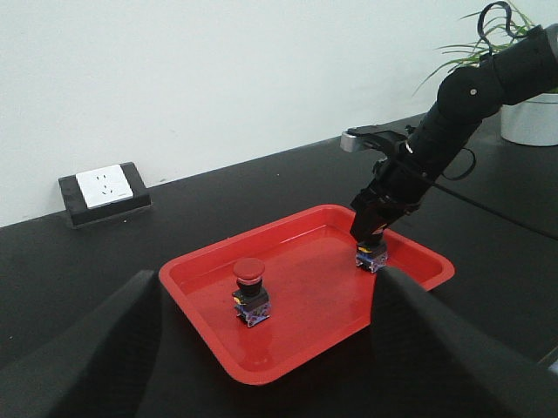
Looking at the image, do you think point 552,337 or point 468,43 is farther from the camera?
point 468,43

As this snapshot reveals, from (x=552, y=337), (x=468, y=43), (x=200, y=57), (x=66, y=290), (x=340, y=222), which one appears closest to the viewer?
(x=552, y=337)

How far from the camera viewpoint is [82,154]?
856 millimetres

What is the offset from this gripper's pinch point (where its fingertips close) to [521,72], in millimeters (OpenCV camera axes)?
(243, -143, 296)

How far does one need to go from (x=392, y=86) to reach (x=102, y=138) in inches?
32.45

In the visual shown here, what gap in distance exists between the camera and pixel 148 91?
88.4 cm

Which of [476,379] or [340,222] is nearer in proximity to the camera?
[476,379]

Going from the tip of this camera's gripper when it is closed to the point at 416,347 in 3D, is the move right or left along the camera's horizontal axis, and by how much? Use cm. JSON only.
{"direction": "right", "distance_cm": 3.1}

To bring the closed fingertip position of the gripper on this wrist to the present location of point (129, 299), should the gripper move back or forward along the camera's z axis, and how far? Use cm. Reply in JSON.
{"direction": "back", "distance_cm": 2.4}

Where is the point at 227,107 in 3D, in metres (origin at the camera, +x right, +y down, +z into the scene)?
(-0.095, -0.191, 0.992)

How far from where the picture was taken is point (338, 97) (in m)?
1.163

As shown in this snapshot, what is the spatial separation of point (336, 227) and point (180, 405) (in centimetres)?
39.2

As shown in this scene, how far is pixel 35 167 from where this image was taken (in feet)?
2.685

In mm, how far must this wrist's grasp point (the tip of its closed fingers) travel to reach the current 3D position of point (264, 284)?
487

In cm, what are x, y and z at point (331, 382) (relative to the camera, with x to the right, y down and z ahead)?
(6.4, 19.8, 44.4)

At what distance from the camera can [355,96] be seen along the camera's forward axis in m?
1.197

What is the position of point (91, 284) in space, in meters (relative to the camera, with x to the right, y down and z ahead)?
(-0.260, 0.138, 0.632)

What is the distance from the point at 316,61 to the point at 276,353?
0.794 metres

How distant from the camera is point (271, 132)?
1.082 m

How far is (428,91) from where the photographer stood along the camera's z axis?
1350 mm

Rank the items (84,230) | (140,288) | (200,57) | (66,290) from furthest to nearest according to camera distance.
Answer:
(200,57) > (84,230) > (66,290) > (140,288)

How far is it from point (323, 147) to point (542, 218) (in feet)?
1.736

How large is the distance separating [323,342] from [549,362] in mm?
244

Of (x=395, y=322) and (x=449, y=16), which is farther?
(x=449, y=16)

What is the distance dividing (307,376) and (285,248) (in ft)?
0.823

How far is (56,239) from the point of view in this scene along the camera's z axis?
761 millimetres

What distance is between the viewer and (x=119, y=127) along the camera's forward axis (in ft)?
2.879
